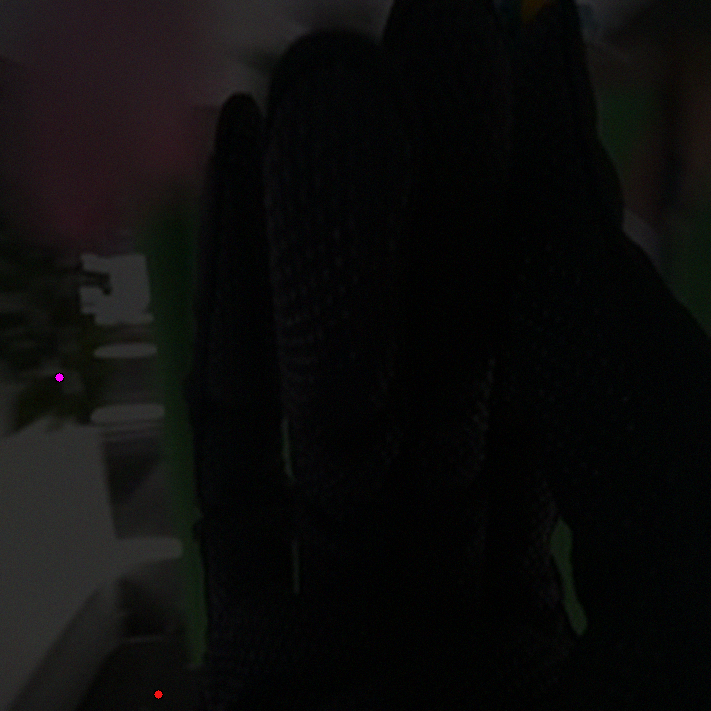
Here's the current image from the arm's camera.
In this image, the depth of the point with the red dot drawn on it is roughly 226 centimetres.
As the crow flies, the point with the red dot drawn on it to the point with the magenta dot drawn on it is 123 centimetres.
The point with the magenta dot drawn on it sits 255 centimetres from the camera.
